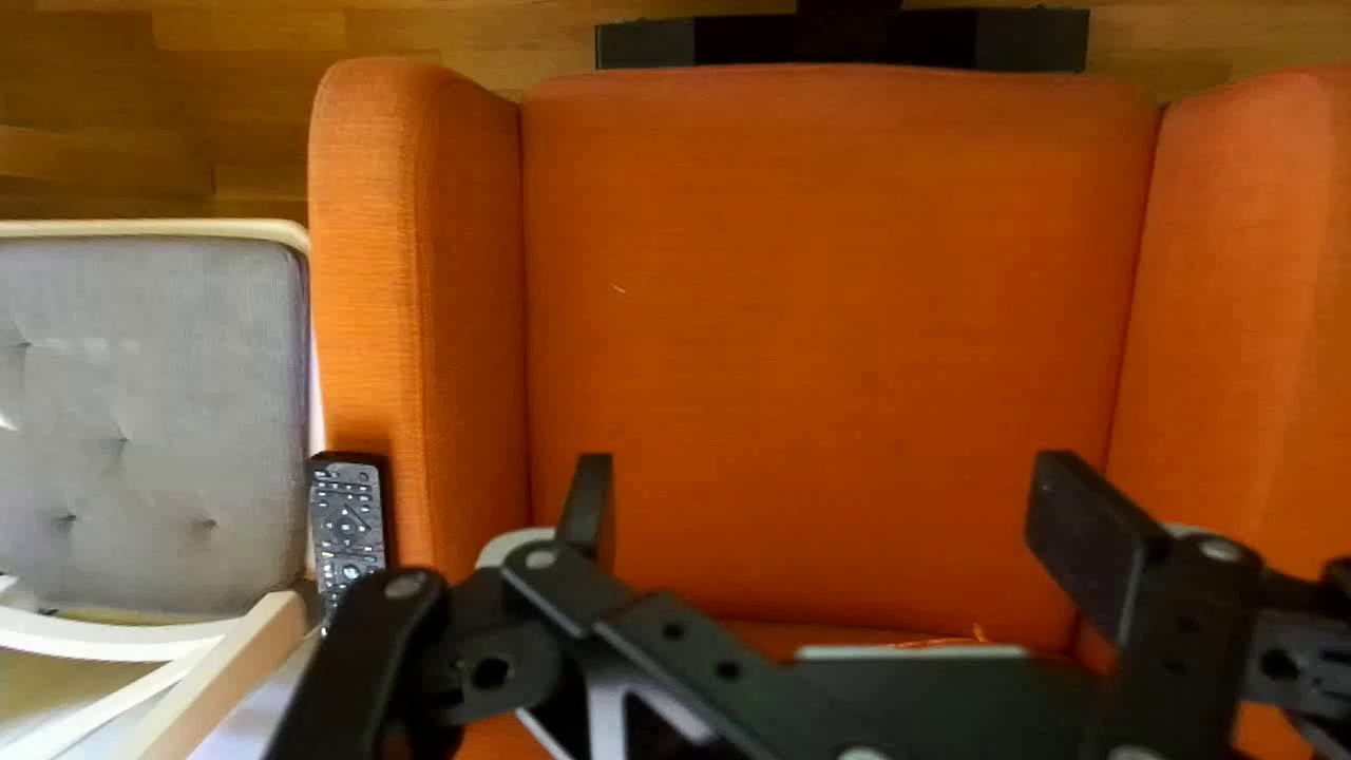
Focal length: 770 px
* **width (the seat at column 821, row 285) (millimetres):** 549
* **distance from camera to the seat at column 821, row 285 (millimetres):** 715
